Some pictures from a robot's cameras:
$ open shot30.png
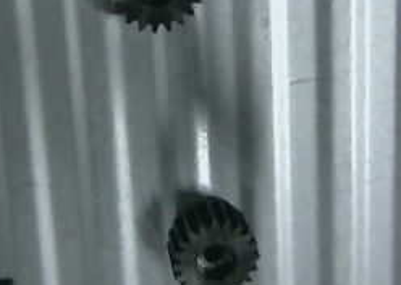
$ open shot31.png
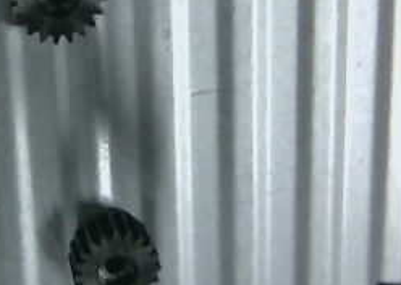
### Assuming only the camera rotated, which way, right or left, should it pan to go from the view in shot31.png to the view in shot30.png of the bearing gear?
left

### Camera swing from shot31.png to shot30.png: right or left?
left

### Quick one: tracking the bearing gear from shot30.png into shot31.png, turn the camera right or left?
left

